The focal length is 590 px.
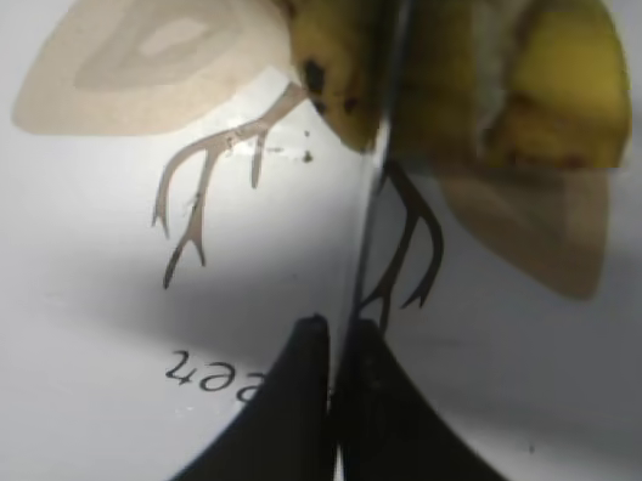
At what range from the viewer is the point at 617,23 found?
4.81 inches

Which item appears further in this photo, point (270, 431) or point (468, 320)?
point (468, 320)

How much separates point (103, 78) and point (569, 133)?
0.095 m

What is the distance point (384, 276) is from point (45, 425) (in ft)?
0.306

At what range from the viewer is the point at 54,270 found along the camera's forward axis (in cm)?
14.2

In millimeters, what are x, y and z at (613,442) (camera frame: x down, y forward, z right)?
(50, 151, 72)

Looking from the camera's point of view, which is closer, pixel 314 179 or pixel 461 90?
pixel 461 90

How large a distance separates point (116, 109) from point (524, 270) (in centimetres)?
9.9

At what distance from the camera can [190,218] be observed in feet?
0.449

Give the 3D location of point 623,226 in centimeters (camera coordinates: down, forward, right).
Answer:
(-0.3, 13.5, 6.8)

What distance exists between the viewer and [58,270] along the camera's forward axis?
142 millimetres

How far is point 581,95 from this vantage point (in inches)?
4.12

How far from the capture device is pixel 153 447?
0.155 meters

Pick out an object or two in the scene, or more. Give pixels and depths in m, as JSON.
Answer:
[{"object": "yellow fruit", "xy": [564, 80], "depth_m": 0.104}]

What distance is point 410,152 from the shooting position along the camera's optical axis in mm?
118

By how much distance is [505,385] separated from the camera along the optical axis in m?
0.147

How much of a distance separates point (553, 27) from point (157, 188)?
8.8cm

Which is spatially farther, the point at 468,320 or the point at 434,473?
the point at 468,320
